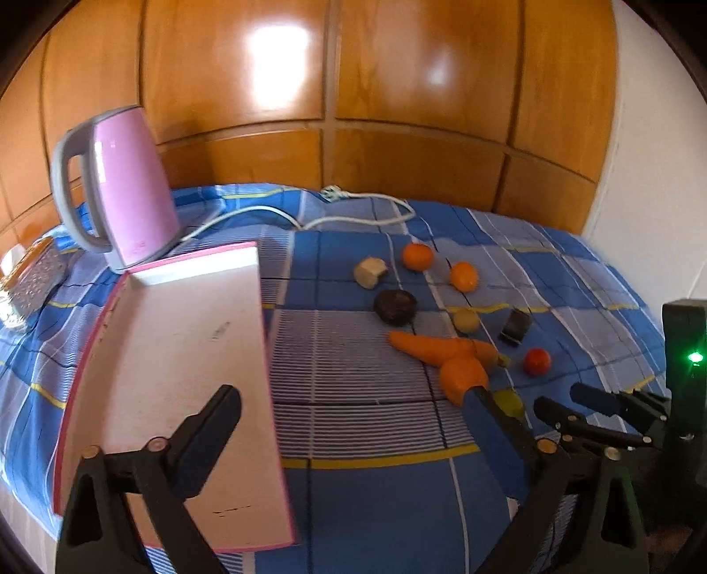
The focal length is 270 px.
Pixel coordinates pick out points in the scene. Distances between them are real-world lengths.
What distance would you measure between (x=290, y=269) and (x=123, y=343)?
0.214 metres

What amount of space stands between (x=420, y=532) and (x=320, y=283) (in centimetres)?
25.9

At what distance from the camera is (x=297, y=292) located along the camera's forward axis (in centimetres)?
28.7

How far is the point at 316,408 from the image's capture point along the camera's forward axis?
18.6 cm

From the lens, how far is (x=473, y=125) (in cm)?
41.8

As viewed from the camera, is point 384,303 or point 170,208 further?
point 170,208

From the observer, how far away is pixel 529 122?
0.395 metres

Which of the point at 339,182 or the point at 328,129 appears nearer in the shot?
the point at 328,129

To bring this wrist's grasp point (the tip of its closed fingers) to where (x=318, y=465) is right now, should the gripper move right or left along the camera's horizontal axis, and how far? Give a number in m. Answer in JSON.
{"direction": "left", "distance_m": 0.020}

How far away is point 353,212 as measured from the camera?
0.432 meters

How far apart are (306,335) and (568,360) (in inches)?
10.90

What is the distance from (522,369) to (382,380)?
0.455 ft

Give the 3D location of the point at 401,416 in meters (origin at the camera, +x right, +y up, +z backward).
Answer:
(0.037, -0.079, -0.184)

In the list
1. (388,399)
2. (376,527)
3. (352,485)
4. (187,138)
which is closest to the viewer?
(376,527)

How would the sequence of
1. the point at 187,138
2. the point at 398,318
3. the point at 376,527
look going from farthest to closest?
1. the point at 187,138
2. the point at 398,318
3. the point at 376,527

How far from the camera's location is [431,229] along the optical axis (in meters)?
0.406

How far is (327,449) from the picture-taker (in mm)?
162

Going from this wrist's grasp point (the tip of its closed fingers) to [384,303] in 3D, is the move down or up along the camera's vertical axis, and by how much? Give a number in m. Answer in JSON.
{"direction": "up", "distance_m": 0.038}

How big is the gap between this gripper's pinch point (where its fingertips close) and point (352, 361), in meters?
0.092

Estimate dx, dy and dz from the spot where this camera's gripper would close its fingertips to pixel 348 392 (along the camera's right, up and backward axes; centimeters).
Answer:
(-0.1, -2.9, -6.8)

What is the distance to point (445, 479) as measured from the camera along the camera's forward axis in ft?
0.478

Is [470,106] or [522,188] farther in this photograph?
[522,188]

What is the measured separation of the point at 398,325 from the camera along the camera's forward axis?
0.256 metres

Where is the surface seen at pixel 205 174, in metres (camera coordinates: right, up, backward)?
(-0.292, 0.268, -0.441)

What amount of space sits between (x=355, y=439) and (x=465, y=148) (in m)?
0.556

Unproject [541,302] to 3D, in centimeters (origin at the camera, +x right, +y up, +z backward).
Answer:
(25.8, 0.7, -30.2)

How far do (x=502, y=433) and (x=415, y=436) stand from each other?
0.112 metres
